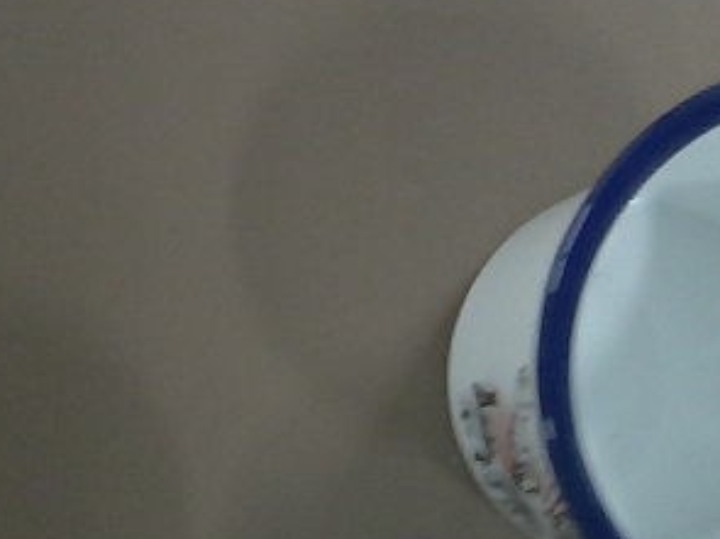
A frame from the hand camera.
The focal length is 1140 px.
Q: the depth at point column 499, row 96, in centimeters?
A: 31.6 cm from the camera.
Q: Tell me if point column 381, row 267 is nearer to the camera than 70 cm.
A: yes
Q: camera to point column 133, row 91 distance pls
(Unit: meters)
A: It's about 0.301 m away.
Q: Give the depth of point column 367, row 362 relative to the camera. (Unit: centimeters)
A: Approximately 30.3 cm.
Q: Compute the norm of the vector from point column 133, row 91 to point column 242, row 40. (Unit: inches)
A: Close to 1.3 in.
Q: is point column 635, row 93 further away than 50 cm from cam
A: no
